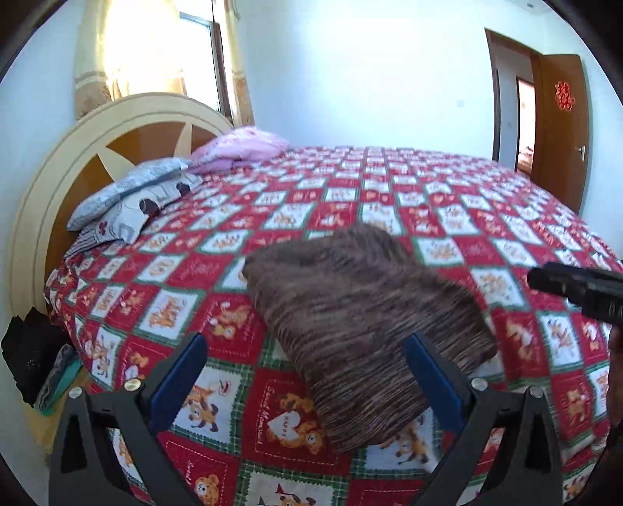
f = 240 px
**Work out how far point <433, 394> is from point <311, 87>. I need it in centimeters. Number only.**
252.1

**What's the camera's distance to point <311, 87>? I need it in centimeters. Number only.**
185.3

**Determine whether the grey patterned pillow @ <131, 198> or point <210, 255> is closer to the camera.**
point <210, 255>

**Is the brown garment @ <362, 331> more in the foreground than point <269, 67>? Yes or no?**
yes

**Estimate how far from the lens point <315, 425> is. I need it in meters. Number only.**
0.167

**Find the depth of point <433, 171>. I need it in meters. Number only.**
0.778

